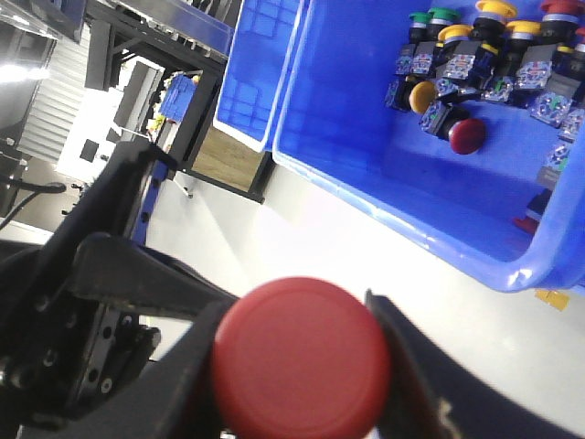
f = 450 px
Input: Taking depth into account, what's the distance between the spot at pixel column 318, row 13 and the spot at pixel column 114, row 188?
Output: 458 mm.
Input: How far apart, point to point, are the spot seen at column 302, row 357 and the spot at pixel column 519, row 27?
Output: 411 mm.
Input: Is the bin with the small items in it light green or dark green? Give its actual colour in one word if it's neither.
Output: Blue
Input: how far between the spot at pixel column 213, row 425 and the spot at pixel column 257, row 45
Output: 919 mm.
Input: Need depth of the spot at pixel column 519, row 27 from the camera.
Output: 398 mm.
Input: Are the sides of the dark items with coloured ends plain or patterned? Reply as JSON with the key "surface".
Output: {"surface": "patterned"}
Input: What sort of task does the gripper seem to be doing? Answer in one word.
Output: Picking
